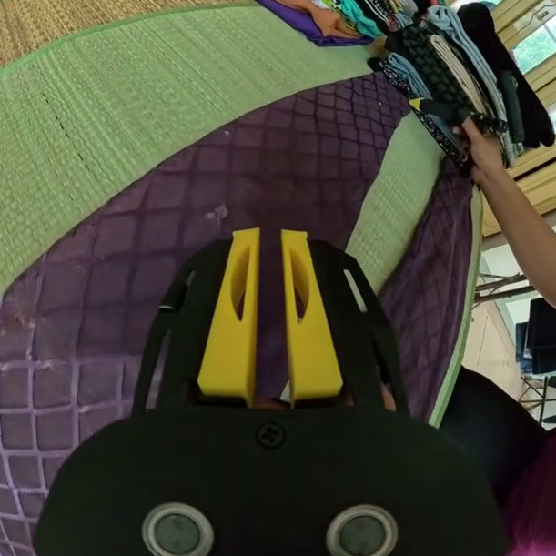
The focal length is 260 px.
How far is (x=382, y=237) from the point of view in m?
0.310

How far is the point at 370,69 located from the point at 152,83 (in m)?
0.545

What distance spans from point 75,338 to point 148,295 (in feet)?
0.205

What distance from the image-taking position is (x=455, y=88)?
0.386 metres

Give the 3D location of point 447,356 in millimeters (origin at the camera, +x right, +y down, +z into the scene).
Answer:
(234, 115, 306)

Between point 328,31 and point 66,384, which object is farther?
point 328,31

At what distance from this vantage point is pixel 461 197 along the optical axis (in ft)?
1.516

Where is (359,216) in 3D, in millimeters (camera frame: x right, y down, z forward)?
(101, -74, 298)

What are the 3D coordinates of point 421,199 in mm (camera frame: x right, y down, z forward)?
(252, -129, 390)

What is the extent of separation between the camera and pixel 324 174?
27.5 cm

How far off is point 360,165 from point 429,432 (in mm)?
334

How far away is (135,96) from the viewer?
196mm

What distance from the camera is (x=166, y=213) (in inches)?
7.42

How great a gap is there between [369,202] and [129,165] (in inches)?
11.15

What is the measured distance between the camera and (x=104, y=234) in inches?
6.46

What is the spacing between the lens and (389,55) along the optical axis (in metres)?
0.423

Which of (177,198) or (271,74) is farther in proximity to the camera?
(271,74)

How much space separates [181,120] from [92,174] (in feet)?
0.349

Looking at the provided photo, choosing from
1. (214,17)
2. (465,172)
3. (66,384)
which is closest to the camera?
(66,384)

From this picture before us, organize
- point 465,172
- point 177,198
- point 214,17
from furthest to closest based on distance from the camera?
point 465,172 → point 214,17 → point 177,198

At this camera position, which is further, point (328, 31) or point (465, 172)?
point (465, 172)

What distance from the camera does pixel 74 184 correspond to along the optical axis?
16.1cm

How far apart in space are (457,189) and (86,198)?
2.132 feet
